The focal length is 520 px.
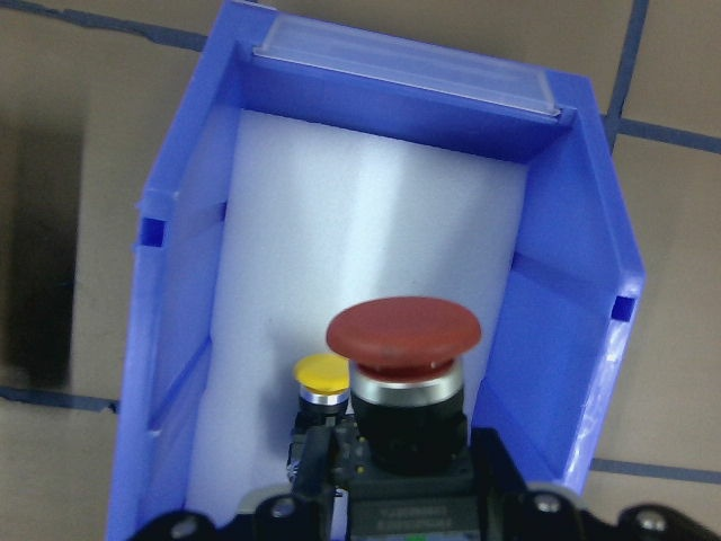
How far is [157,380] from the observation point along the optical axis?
0.218m

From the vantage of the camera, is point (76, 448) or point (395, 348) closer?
point (395, 348)

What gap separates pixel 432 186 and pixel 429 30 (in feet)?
0.328

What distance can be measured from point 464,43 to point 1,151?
293mm

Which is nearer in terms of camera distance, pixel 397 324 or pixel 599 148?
pixel 397 324

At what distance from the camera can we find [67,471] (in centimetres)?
36.1

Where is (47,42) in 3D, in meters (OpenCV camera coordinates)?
(-0.187, -0.136, 0.309)

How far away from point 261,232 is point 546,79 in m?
0.180

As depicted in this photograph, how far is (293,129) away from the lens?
30.0 cm

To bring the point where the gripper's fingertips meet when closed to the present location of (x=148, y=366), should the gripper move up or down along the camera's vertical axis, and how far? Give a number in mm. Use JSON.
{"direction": "up", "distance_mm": 19}

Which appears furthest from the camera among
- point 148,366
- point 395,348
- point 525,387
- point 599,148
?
point 525,387

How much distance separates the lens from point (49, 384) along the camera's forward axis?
13.68 inches

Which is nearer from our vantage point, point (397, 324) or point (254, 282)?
point (397, 324)

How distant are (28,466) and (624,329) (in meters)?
0.383

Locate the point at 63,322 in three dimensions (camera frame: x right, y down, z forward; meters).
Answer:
(-0.195, 0.034, 0.340)

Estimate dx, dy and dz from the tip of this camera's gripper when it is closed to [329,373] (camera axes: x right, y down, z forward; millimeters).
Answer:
(-31, 0, 135)

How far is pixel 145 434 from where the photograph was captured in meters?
0.215

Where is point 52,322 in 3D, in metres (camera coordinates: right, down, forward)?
(-0.202, 0.034, 0.340)

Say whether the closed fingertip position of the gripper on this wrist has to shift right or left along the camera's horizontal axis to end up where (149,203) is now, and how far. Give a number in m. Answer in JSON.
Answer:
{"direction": "left", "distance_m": 0.091}

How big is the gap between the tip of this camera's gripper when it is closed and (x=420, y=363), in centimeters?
4.4

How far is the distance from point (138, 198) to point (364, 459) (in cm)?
25.7

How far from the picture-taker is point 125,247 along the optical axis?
335 millimetres

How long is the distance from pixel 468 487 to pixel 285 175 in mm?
220

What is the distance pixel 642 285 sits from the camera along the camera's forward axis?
220 mm

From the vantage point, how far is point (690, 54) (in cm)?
34.1

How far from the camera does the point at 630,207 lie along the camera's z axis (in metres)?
0.357

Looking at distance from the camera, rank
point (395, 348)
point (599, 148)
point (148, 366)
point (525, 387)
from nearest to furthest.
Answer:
point (395, 348)
point (148, 366)
point (599, 148)
point (525, 387)
